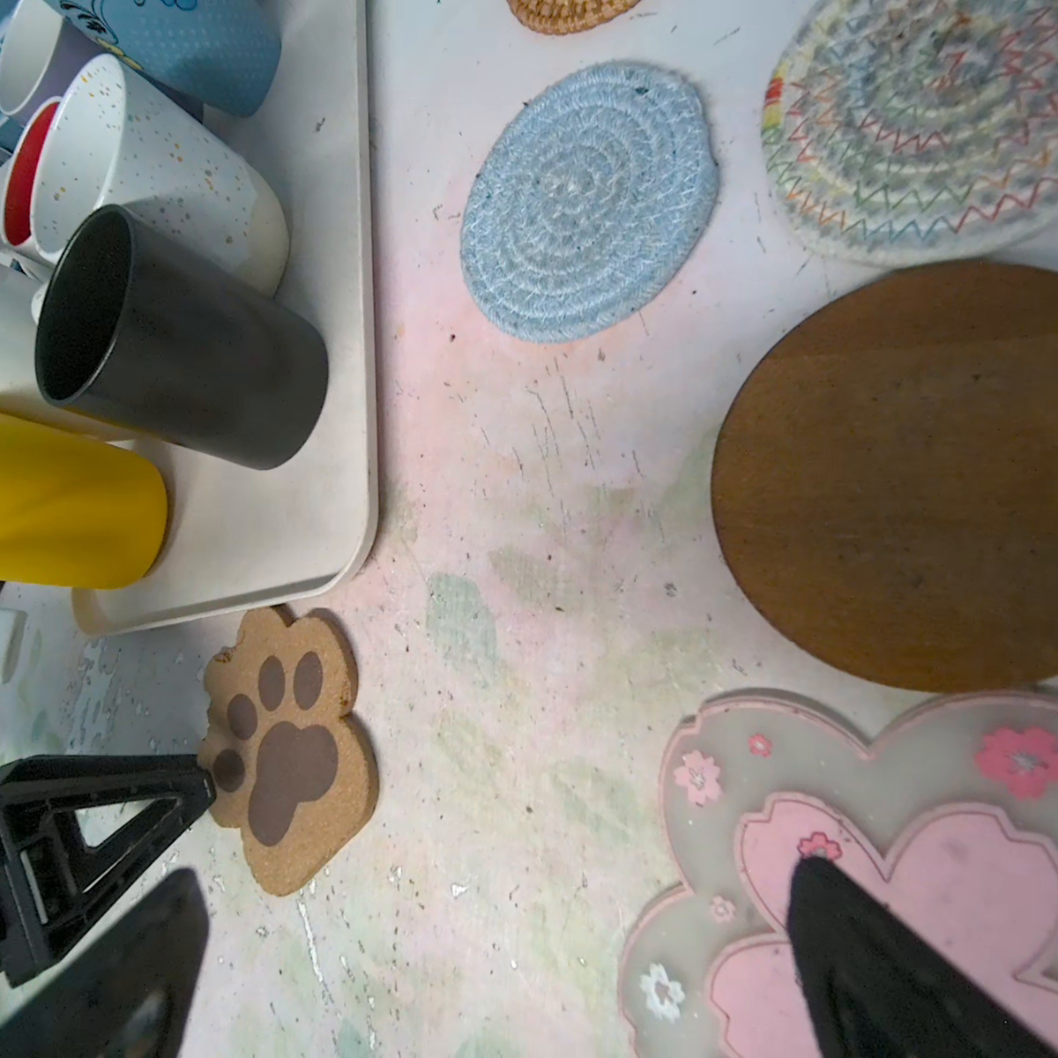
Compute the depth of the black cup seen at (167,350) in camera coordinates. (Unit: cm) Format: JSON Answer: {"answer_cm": 23.6}
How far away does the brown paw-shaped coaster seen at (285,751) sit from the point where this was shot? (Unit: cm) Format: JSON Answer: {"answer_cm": 28.9}
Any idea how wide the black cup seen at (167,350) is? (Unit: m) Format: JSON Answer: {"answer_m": 0.072}
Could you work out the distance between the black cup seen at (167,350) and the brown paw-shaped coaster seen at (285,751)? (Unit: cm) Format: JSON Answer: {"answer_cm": 17.6}
